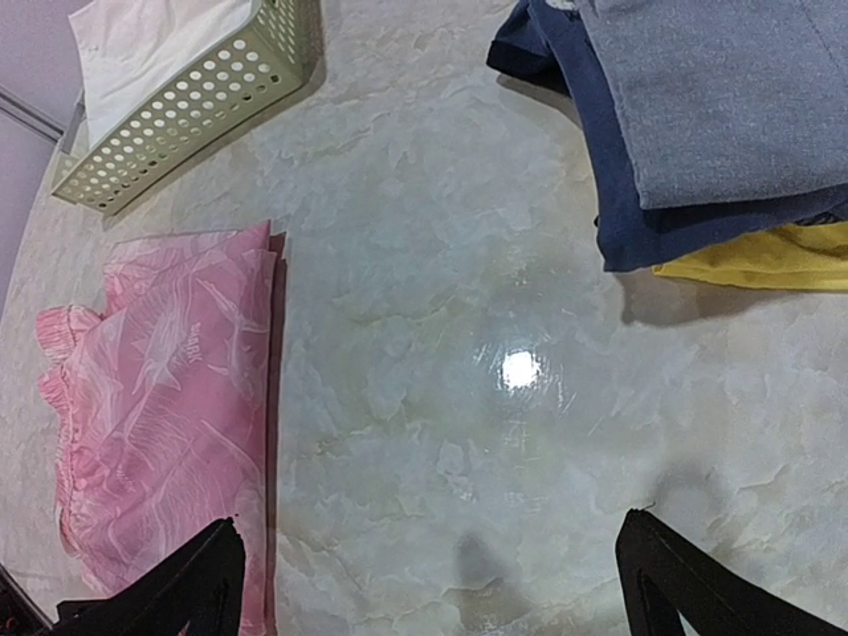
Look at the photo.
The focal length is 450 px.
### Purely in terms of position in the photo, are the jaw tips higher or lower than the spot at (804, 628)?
In the photo, the jaw tips appear higher than the spot at (804, 628).

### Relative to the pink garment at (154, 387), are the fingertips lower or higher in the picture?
In the picture, the fingertips appear lower than the pink garment at (154, 387).

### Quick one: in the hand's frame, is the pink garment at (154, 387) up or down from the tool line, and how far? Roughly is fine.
For the arm to point straight at the pink garment at (154, 387), its up/down shift in the tool frame is 5 cm down.

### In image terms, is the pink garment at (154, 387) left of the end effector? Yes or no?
Yes

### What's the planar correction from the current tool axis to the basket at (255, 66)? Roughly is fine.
It needs 13 cm to the left and 14 cm up.

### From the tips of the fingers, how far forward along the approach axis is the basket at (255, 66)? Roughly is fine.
Around 29 cm to go.

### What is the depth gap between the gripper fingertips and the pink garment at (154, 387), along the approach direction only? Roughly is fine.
14 cm ahead.

